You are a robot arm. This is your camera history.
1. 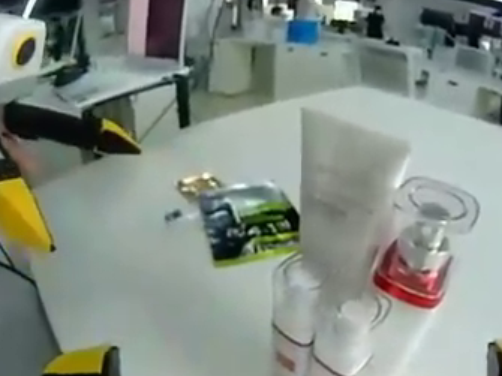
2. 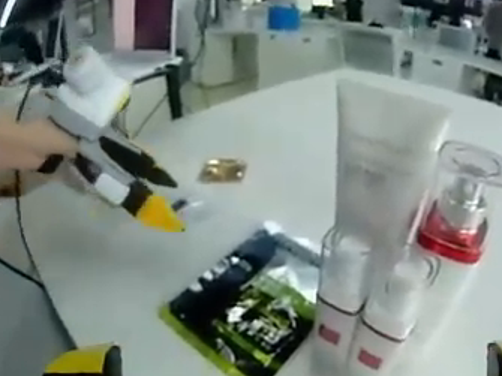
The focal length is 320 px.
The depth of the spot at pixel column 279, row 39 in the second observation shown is 269.5 cm.
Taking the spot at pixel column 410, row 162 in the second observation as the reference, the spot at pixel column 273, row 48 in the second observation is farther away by 264.2 cm.
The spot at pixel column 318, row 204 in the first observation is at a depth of 16.4 cm.
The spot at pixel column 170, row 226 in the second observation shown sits 32.2 cm from the camera.
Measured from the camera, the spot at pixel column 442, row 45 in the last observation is 281.2 cm away.
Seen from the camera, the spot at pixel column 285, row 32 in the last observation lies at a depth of 277.3 cm.
